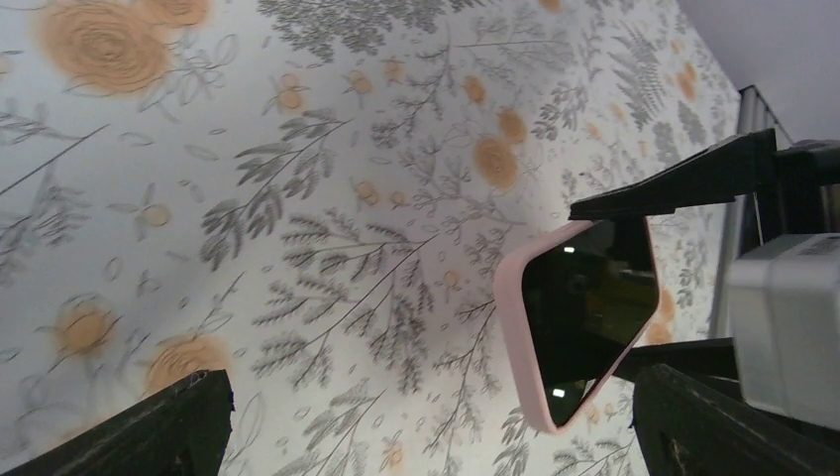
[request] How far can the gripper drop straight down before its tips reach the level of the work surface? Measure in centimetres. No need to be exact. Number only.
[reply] 11
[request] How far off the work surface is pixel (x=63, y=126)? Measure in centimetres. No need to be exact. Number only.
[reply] 0
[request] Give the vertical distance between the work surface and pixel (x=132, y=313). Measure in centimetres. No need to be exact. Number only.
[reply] 0
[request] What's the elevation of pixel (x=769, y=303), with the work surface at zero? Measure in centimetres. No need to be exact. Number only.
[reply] 15
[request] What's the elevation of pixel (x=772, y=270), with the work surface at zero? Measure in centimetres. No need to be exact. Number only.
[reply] 16
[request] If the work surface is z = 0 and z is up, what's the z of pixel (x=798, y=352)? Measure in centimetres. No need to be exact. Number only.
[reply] 15
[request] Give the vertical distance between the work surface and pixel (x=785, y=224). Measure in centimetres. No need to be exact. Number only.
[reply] 14
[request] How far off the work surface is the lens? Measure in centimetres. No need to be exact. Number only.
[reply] 20
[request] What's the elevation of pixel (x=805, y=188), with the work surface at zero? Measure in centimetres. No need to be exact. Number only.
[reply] 15
